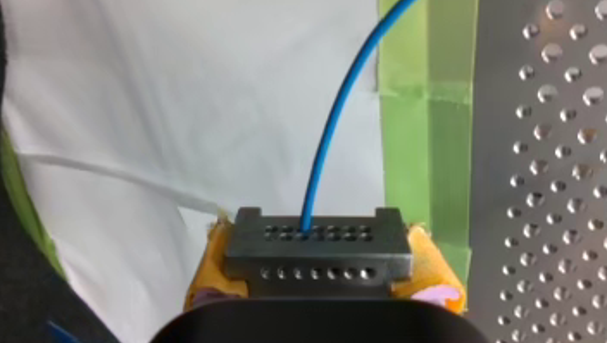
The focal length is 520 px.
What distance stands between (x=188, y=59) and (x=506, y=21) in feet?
0.662

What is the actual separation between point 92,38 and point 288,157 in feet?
0.578

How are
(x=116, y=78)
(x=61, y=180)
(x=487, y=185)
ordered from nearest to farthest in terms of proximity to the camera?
(x=487, y=185) → (x=116, y=78) → (x=61, y=180)

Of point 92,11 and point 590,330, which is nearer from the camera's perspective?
point 590,330

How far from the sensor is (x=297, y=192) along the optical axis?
35.9 centimetres

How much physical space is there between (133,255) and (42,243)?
0.412ft

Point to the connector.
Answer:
(318, 242)

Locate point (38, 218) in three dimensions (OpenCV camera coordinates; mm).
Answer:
(-271, 48, 538)

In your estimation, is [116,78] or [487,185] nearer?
[487,185]

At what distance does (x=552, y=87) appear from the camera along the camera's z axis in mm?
252

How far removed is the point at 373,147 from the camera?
31.1 cm

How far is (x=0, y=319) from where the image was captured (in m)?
0.513

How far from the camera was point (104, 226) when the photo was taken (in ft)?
1.651

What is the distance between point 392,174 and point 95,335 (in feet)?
1.421

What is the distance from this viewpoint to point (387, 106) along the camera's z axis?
11.59 inches

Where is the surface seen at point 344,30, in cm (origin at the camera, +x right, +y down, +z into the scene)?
(2.2, -7.8, 28.7)

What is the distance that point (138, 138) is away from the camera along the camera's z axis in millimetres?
422

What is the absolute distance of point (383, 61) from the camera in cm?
28.3

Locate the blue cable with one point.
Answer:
(323, 152)
